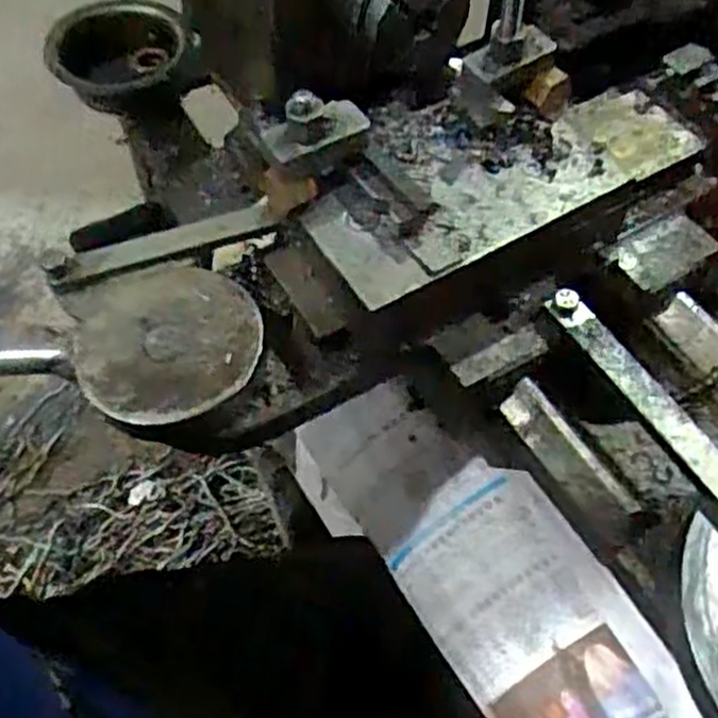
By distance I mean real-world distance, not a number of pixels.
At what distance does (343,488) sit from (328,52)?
0.31 meters

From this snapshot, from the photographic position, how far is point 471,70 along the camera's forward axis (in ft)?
1.51

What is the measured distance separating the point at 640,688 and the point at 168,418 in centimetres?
30.3

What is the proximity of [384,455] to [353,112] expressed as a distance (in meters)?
0.25

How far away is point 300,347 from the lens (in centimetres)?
46.7

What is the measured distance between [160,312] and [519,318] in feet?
0.67

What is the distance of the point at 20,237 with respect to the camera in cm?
165.5

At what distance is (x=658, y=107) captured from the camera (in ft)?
1.81

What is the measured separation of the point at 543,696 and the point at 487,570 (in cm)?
7.9

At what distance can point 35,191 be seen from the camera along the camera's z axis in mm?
1585

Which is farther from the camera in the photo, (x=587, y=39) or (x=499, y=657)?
(x=587, y=39)

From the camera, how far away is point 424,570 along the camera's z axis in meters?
0.54

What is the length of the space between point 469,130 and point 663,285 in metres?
0.15

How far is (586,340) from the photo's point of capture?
18.08 inches

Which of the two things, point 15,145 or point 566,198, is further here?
point 15,145

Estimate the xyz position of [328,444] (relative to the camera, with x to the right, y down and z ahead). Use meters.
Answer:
(-0.022, 0.062, 0.602)

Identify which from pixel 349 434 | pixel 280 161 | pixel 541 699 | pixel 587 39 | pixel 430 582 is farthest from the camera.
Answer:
pixel 587 39

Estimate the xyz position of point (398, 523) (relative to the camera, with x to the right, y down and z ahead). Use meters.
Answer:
(0.027, 0.112, 0.565)

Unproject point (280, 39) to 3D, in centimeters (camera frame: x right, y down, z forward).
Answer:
(-5.8, -23.4, 60.6)

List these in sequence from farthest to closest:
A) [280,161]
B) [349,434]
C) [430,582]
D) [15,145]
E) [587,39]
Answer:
[15,145]
[587,39]
[349,434]
[430,582]
[280,161]

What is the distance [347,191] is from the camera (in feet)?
1.48

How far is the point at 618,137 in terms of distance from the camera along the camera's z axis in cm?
53.9

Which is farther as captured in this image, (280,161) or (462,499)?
(462,499)
